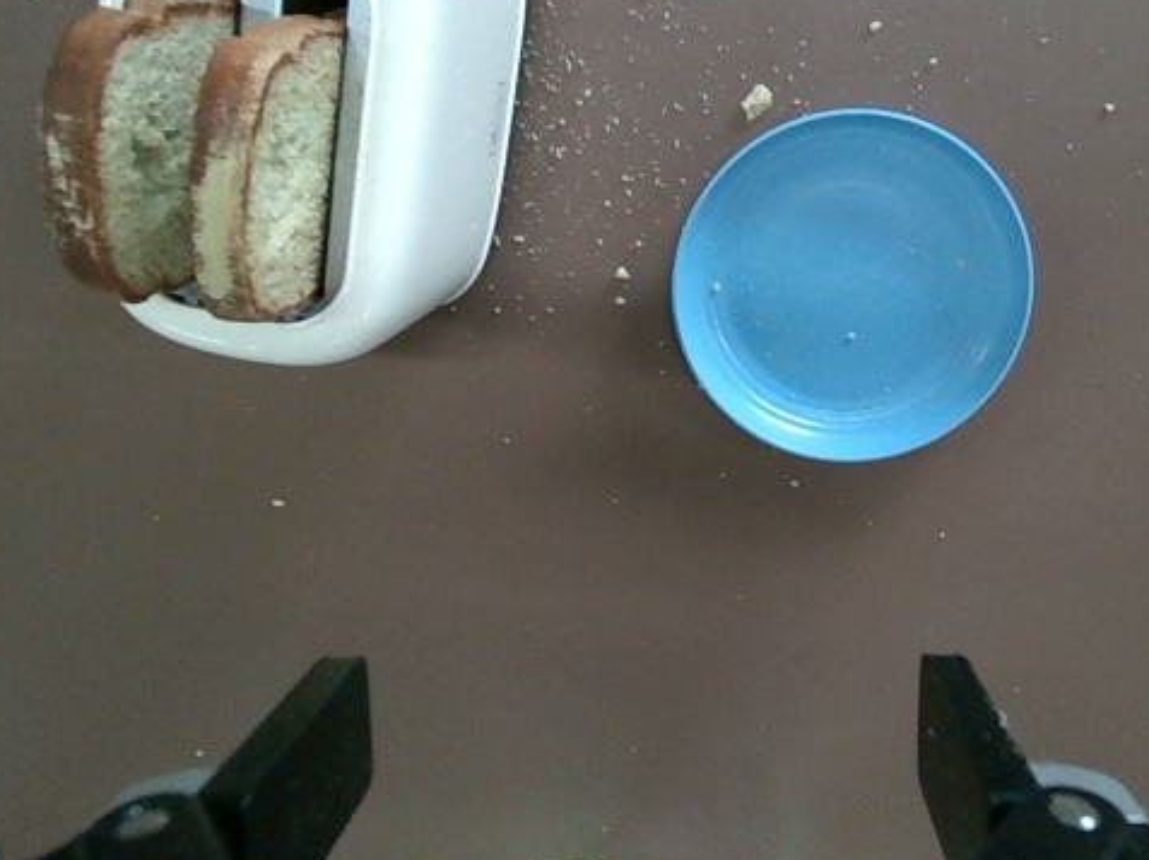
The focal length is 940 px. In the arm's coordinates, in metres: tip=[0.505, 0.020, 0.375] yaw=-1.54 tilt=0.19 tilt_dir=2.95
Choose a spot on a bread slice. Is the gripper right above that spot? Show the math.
Bread slice: at (116, 109)
Where the gripper would land: (714, 257)
Offset right in the picture ~ -0.187 m
Offset up in the picture ~ 0.093 m
Picture right, in the arm's axes = (cos(yaw), sin(yaw)) = (cos(-1.54), sin(-1.54)) = (0.031, -1.000)
Picture up, in the arm's axes = (-sin(yaw), cos(yaw)) = (1.000, 0.031)
Move = offset right * picture right + offset up * picture up = -0.187 * (0.031, -1.000) + 0.093 * (1.000, 0.031) = (0.087, 0.190) m
Target = tip + move = (0.505, 0.020) + (0.087, 0.190) = (0.592, 0.210) m
Distance to move = sqrt(0.087**2 + 0.190**2) = 0.209 m
Lined up (within 0.02 m)? 0.209 >= 0.02, so no
